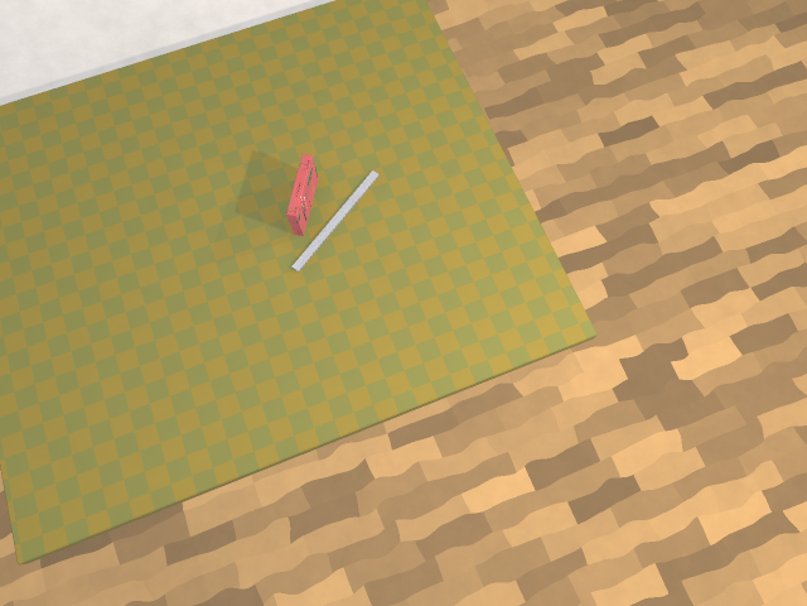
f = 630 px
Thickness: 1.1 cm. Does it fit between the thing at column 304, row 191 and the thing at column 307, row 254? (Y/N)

Y

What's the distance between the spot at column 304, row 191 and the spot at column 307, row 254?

10.7 cm

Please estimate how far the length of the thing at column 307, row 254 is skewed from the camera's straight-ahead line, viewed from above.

37°

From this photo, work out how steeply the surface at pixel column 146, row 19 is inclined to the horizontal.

90°

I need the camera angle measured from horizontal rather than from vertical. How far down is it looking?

71°

